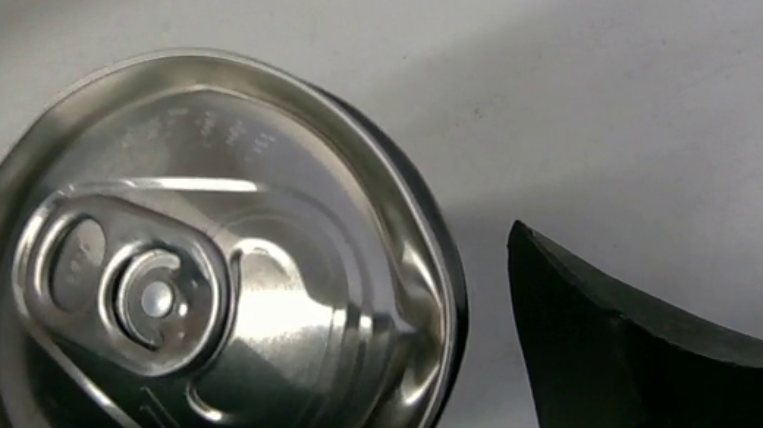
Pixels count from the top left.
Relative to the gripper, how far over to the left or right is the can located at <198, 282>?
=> Measured sideways from the fingers, the position of the can located at <198, 282> is 2.1 cm left.
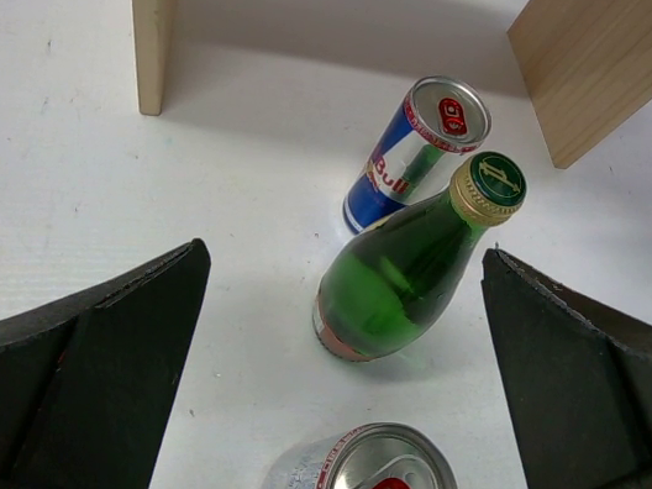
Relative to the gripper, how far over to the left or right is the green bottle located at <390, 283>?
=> Measured sideways from the fingers, the position of the green bottle located at <390, 283> is 1.9 cm right.
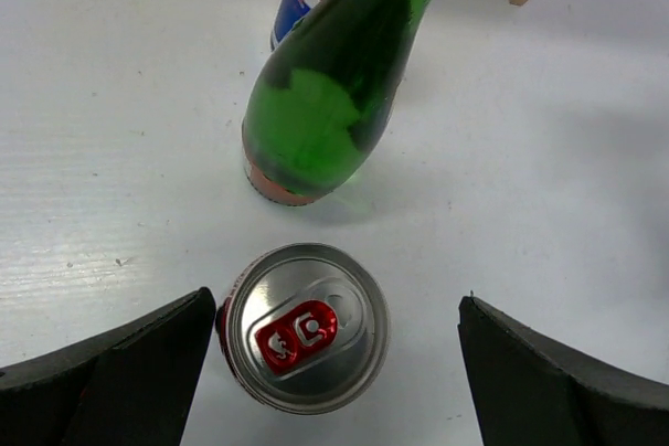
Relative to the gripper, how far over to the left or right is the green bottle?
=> Measured sideways from the fingers, the position of the green bottle is 0.8 cm left.
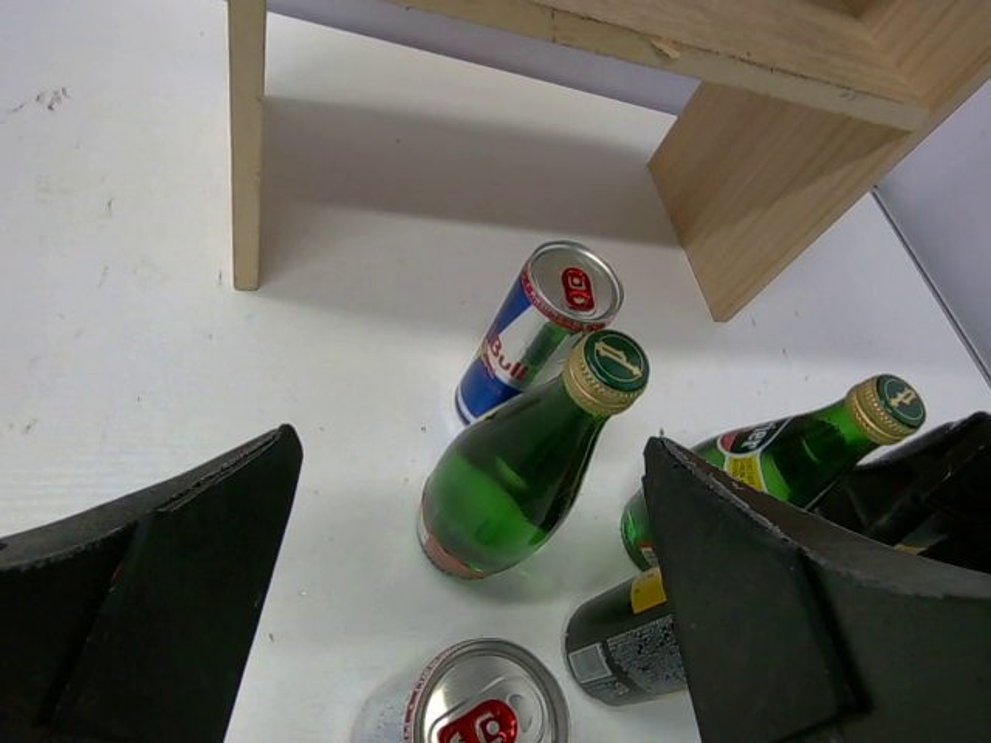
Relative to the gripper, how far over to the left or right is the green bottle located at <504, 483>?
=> Measured sideways from the fingers, the position of the green bottle located at <504, 483> is 1.0 cm right.
